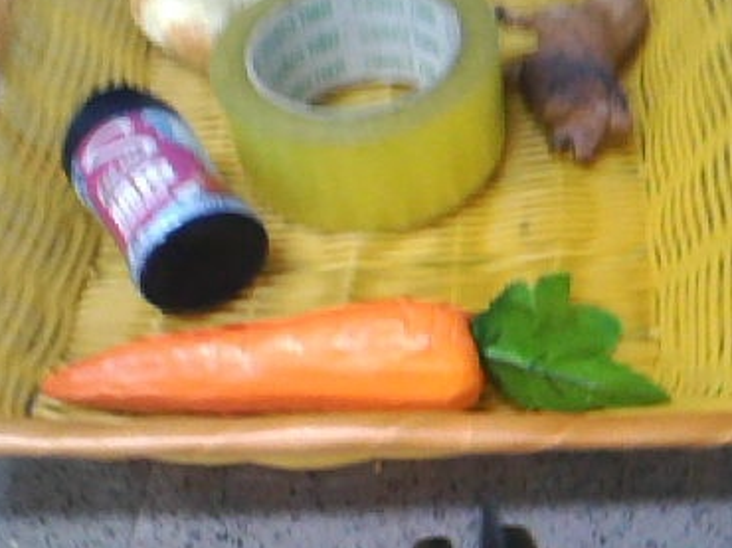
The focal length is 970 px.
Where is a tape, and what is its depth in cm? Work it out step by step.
Pixel: (394, 163)
Opposite edges: (237, 139), (499, 62)
Size in the image = √((499 − 237)² + (139 − 62)²) = 273 px
Physical size ≈ 9.9 cm
Depth = focal length × physical size / size in the image = 970 × 9.9 / 273 = 35.2 cm
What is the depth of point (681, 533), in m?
0.312
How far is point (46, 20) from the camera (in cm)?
39.3
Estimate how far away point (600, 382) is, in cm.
29.1
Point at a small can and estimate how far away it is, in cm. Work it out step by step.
Pixel: (139, 169)
Opposite edges: (92, 95), (227, 297)
Size in the image = √((227 − 92)² + (297 − 95)²) = 243 px
Physical size ≈ 8.7 cm
Depth = focal length × physical size / size in the image = 970 × 8.7 / 243 = 34.7 cm
